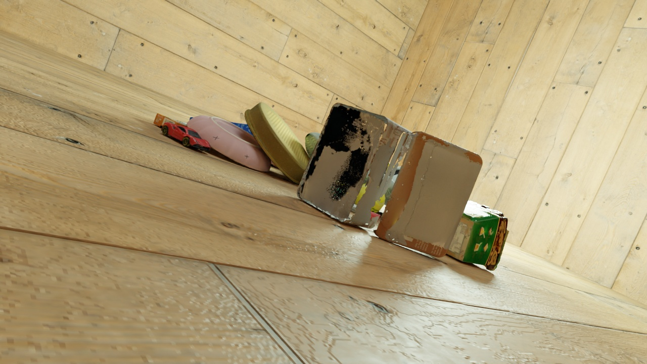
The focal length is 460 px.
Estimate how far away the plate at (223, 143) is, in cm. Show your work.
Edges: (189, 119), (270, 166)
Actual size across the line of sight ≈ 19.3 cm
Size in pixels = √((270 − 189)² + (166 − 119)²) = 94 px
Distance = focal length × actual size / size in pixels = 460 × 19.3 / 94 = 94.4 cm
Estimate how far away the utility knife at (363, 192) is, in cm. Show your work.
Edges: (357, 195), (385, 197)
Actual size across the line of sight ≈ 7.0 cm
Size in pixels = √((385 − 357)² + (197 − 195)²) = 28 px
Distance = focal length × actual size / size in pixels = 460 × 7.0 / 28 = 115.0 cm
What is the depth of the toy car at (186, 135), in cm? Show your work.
Edges: (163, 124), (210, 149)
Actual size across the line of sight ≈ 9.7 cm
Size in pixels = √((210 − 163)² + (149 − 124)²) = 53 px
Distance = focal length × actual size / size in pixels = 460 × 9.7 / 53 = 84.2 cm
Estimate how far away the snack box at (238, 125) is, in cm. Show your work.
Edges: (190, 117), (251, 132)
Actual size across the line of sight ≈ 15.3 cm
Size in pixels = √((251 − 190)² + (132 − 117)²) = 63 px
Distance = focal length × actual size / size in pixels = 460 × 15.3 / 63 = 111.7 cm
